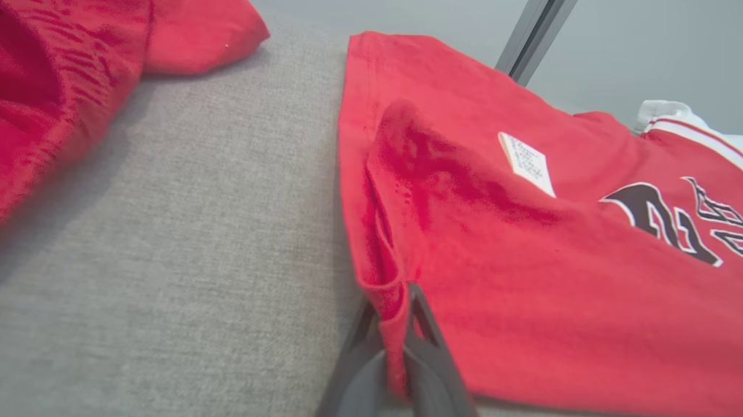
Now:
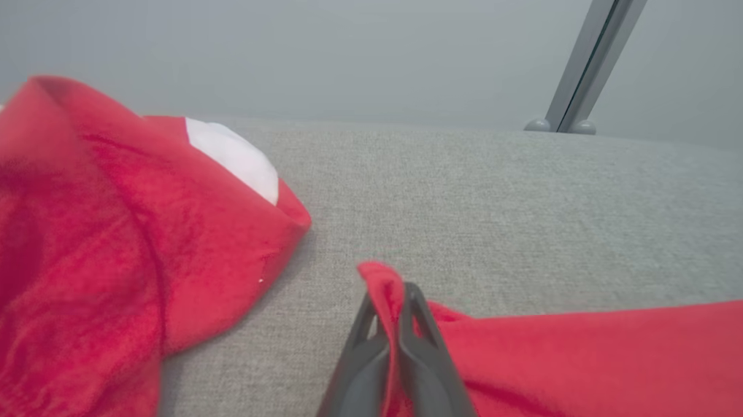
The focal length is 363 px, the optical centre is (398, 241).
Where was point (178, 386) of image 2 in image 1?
[150, 94]
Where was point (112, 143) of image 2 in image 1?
out of view
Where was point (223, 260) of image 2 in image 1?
[200, 22]
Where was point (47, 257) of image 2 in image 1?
out of view
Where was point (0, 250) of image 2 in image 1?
out of view
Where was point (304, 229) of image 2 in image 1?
[265, 30]
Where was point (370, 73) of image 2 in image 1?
[334, 10]
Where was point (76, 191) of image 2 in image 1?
out of view
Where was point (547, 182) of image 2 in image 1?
hidden
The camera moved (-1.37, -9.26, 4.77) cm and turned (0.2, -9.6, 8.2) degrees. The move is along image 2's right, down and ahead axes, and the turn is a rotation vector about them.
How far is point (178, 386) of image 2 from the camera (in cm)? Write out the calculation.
Same point in image 1: (150, 94)
Lens distortion: small
With the camera's turn undone = (150, 94) rotated by (-0.2, 9.6, -8.2) degrees = (215, 139)
Disparity in y = 139 - 386 = -247 px
Pixels from centre = 139 - 241 = -102 px
Depth = (focal length * move down - pixels from centre * move ahead) / disparity = (363 * (-9.26) - (-102) * 4.77) / (-247) = (-3361.38 - (-486.54)) / (-247) = -2874.84 / (-247) = 11.6 cm
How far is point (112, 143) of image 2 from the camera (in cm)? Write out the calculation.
Same point in image 1: out of view, so can't triangulate
Depth by eye ~ 10.8 cm
